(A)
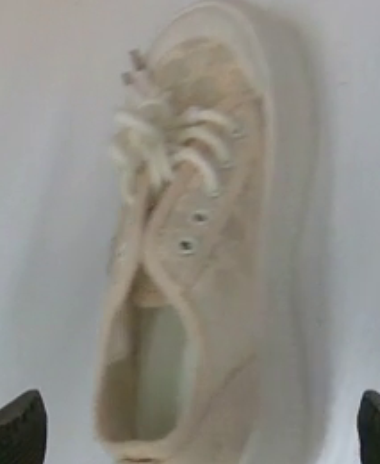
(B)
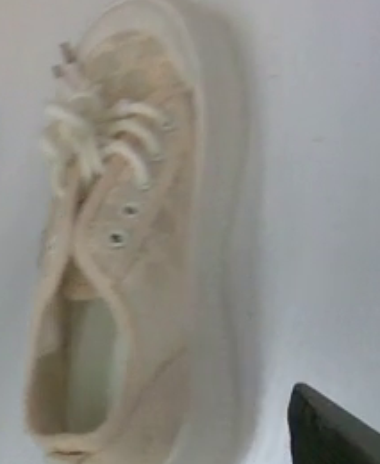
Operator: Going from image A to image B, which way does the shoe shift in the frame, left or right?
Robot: left
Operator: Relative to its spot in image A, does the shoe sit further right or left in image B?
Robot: left
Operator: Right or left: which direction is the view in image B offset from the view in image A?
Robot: right
